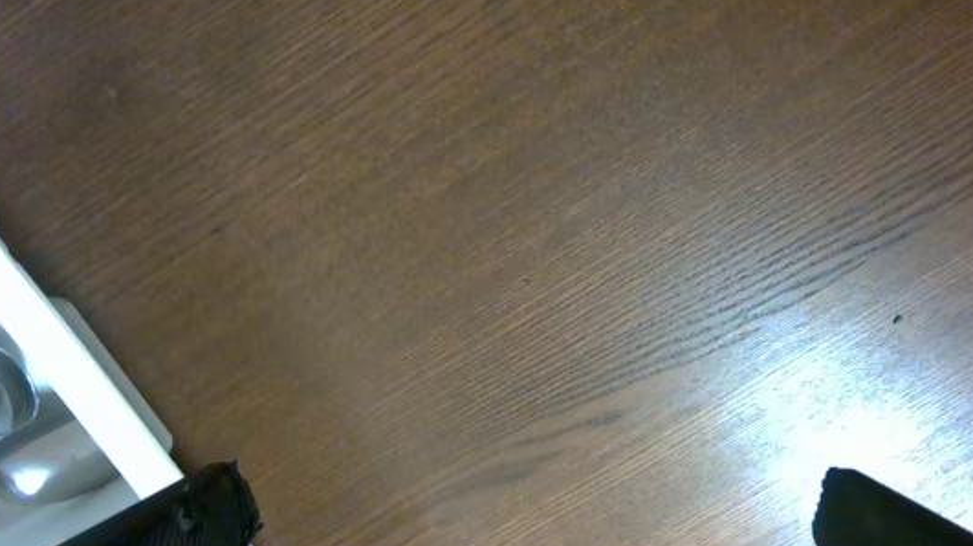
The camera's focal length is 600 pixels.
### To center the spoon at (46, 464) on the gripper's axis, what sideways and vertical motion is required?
left by 20.3 cm, then down by 10.3 cm

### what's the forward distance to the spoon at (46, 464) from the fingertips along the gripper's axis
12.0 cm

